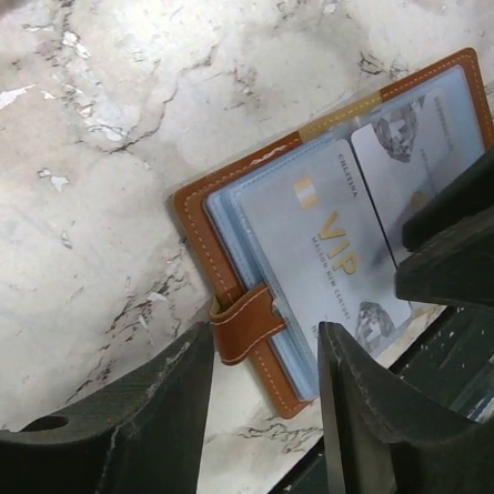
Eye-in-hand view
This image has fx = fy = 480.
Would the silvery credit card at pixel (308, 210) remain out ahead of the end effector after it moves 1 in forward?
a) No b) Yes
b) Yes
Quick one: depth of the card holder at pixel (249, 322)?
a) 7 in b) 5 in
a) 7 in
What direction, left or right, puts the gripper in line with the silvery credit card at pixel (308, 210)?
a) left b) right
b) right
